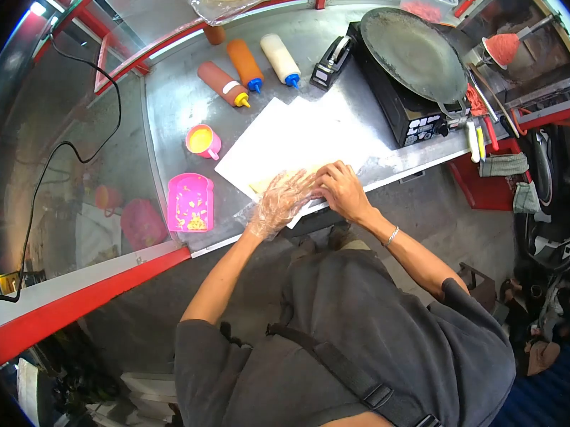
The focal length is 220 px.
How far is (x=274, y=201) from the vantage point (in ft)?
1.632

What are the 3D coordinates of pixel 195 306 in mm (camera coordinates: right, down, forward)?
(-179, 184, 383)

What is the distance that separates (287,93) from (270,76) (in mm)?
83

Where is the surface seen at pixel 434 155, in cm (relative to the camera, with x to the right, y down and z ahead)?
(45.5, -17.9, 54.1)

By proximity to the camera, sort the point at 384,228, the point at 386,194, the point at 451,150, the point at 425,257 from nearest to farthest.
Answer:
the point at 425,257, the point at 384,228, the point at 451,150, the point at 386,194

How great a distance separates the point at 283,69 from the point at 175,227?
519 millimetres

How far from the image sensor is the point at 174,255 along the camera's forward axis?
49.5 cm

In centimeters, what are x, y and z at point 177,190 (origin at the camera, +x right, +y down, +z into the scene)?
(-29.9, -6.4, 55.6)

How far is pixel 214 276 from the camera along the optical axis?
16.59 inches

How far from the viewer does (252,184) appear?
1.778 feet

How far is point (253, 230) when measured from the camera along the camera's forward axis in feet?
1.618

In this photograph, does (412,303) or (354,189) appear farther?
(354,189)

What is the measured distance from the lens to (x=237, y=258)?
0.456m

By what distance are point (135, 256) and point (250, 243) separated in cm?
25.5

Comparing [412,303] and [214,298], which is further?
[214,298]

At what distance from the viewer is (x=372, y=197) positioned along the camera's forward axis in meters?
1.484

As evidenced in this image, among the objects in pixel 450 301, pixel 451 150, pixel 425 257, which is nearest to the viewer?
pixel 450 301

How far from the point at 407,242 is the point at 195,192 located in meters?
0.532

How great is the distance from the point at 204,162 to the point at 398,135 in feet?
1.715

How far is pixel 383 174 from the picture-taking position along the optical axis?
0.549 m

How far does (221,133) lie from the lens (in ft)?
1.833

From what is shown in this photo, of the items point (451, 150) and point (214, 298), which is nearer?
point (214, 298)

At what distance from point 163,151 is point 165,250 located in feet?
0.965
